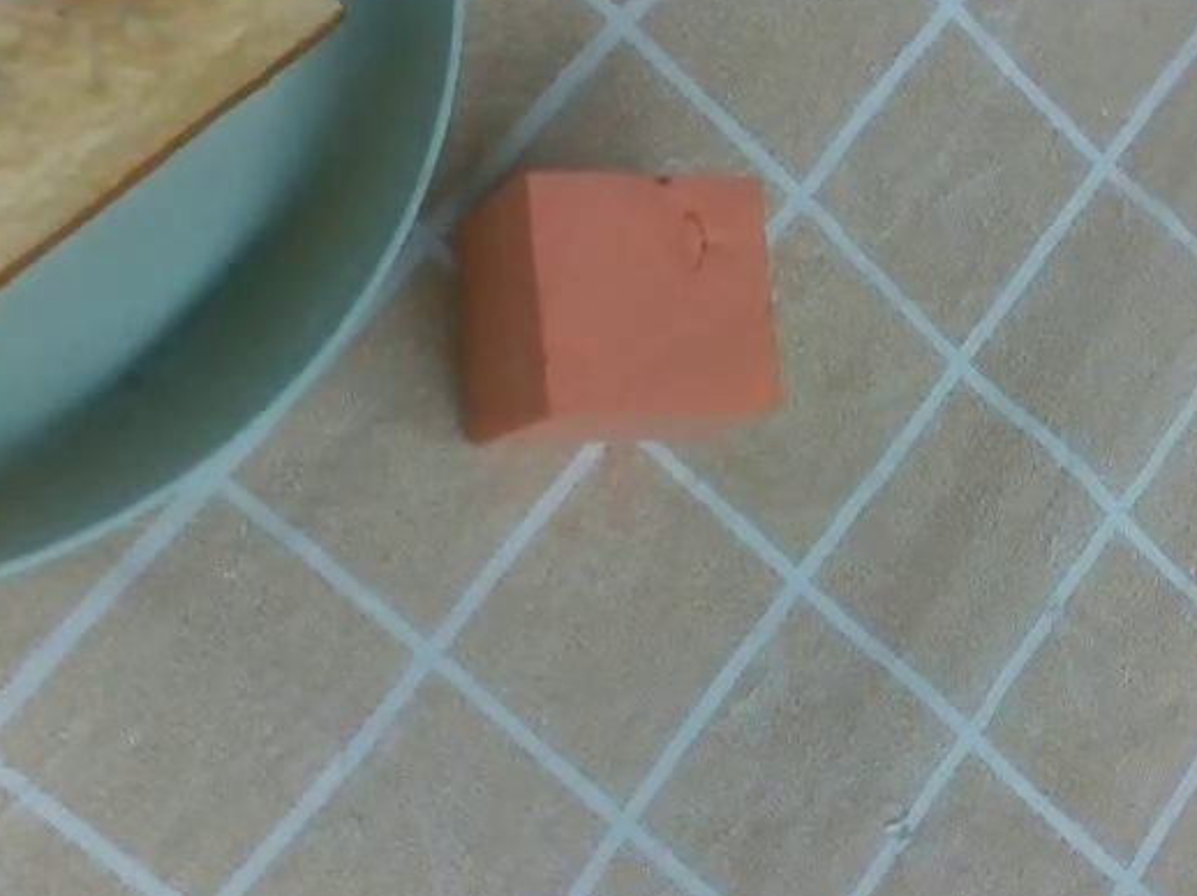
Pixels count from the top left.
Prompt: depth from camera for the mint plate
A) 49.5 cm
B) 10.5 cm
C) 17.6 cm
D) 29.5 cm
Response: D

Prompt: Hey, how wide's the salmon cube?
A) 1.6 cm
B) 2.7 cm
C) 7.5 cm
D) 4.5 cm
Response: D

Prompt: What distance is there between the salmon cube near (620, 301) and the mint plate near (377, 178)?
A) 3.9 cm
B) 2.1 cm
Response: A

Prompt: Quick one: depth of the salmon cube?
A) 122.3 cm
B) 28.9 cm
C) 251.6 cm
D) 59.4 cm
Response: B

